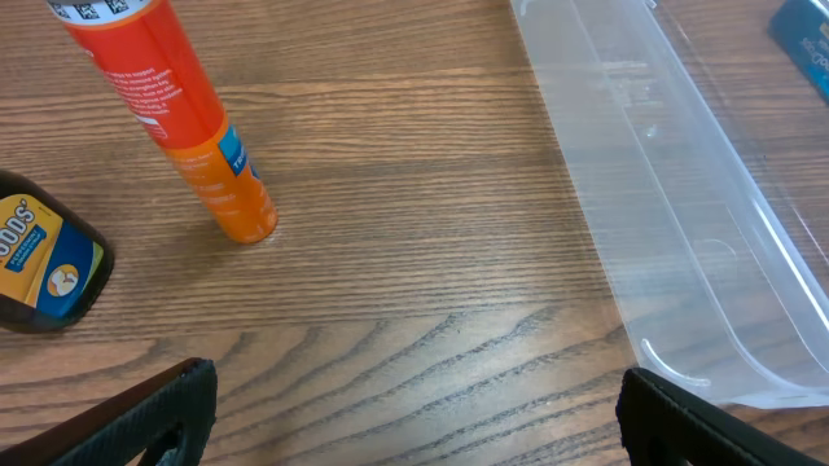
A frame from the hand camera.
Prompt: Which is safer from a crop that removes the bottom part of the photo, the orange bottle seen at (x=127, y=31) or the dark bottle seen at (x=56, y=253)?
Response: The orange bottle

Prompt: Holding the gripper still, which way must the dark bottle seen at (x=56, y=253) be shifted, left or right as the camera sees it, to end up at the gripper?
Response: Right

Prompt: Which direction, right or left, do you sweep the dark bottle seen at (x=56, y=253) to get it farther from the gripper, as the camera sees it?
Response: Left

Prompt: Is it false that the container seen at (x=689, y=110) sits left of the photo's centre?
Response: Yes

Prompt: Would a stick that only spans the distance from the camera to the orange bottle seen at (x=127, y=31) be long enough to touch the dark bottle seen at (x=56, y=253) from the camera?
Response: No

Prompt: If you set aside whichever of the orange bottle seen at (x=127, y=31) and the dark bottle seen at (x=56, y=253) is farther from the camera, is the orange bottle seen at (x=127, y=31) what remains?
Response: Yes

